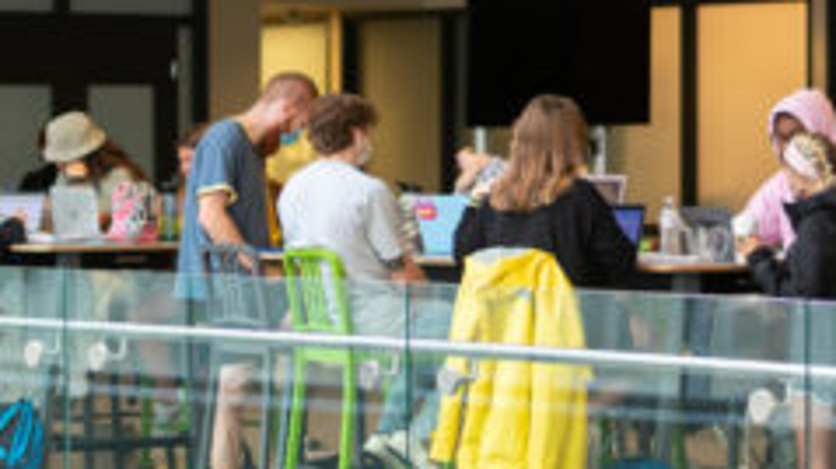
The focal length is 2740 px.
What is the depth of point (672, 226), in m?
11.25
